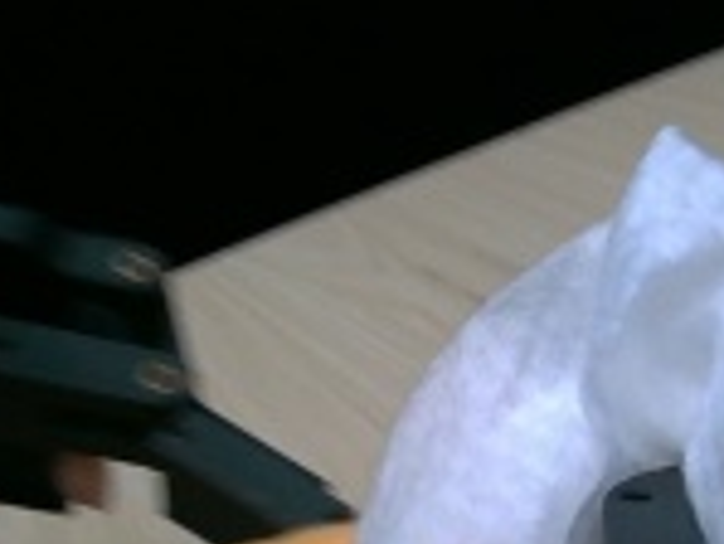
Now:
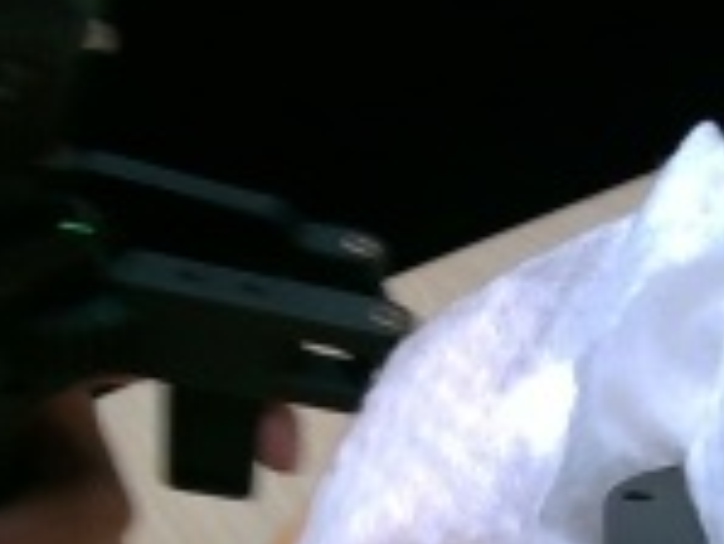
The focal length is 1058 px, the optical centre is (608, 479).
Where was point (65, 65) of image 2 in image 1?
moved
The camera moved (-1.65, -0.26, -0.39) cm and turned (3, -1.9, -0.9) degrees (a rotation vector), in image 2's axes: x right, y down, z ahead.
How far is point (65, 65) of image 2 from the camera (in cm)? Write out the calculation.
In image 1: it moved, so can't triangulate
Depth ≈ 16.6 cm
